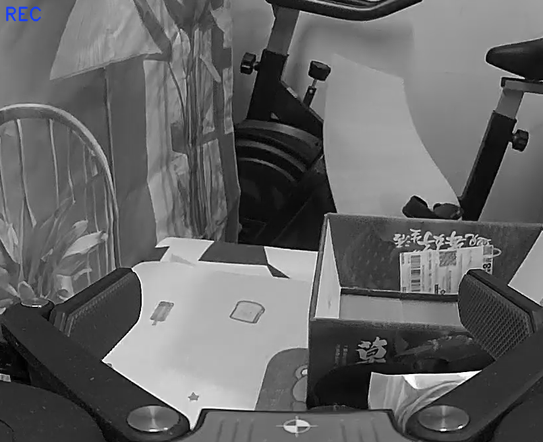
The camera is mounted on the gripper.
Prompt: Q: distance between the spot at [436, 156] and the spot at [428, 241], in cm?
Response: 82.1 cm

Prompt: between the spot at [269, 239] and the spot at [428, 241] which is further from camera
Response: The spot at [269, 239]

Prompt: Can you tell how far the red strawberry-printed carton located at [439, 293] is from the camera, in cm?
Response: 64.5 cm

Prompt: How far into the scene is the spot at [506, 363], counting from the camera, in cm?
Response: 7.1 cm

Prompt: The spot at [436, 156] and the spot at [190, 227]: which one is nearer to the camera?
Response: The spot at [190, 227]

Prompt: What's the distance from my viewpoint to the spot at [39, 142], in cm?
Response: 47.6 cm

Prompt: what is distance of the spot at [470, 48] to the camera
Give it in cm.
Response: 124.2 cm

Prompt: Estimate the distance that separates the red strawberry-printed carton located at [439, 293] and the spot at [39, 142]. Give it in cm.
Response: 53.5 cm

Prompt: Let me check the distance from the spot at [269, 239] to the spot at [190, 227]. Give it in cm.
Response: 38.3 cm

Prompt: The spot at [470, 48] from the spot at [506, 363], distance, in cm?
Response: 137.5 cm

